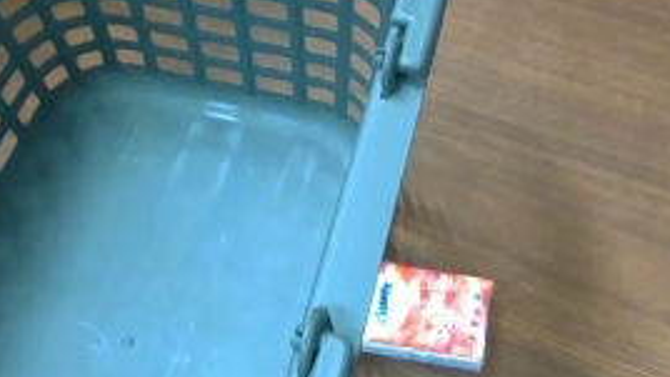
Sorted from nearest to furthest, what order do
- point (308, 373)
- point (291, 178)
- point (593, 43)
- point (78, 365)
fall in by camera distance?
point (308, 373) < point (78, 365) < point (291, 178) < point (593, 43)

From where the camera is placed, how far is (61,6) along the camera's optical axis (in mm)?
525

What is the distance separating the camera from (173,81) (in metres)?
0.557

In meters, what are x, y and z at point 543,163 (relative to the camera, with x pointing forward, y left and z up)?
(0.560, -0.146, 0.018)

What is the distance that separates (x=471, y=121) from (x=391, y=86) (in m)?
0.336

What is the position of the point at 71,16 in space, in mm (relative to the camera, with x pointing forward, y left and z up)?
(522, 168, 111)

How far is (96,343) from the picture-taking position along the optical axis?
491mm

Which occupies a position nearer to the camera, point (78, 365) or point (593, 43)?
point (78, 365)

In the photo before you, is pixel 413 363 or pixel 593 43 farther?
pixel 593 43

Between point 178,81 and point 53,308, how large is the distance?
167 millimetres

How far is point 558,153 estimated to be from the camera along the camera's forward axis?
0.562 meters

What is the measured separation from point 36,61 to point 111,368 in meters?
0.208

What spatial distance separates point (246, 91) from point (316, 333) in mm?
355

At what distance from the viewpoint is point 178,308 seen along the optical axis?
50.0 cm

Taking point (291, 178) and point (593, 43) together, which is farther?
point (593, 43)

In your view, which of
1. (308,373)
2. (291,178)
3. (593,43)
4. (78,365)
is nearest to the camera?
(308,373)

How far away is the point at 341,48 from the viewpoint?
1.583ft

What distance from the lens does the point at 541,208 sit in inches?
21.35

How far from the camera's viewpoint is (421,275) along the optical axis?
0.489m

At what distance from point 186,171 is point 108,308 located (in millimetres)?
100

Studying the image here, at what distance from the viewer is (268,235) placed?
0.518 m

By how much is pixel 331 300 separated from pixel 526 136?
379mm

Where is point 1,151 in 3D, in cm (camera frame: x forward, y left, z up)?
(53.4, 21.5, 2.5)
